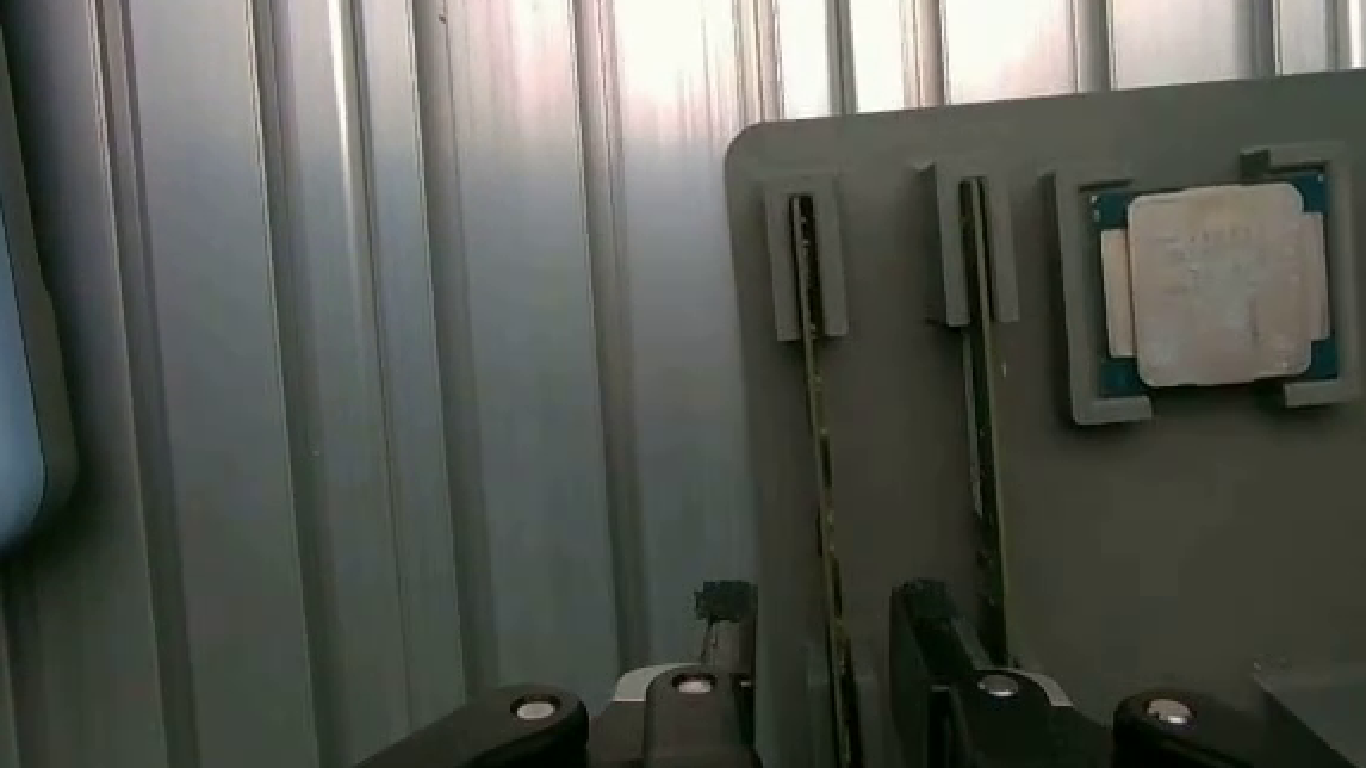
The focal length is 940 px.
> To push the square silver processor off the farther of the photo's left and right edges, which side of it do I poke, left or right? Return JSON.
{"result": "right"}
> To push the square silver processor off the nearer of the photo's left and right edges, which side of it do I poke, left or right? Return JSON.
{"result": "left"}
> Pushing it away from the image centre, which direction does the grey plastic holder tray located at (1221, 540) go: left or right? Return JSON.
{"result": "right"}
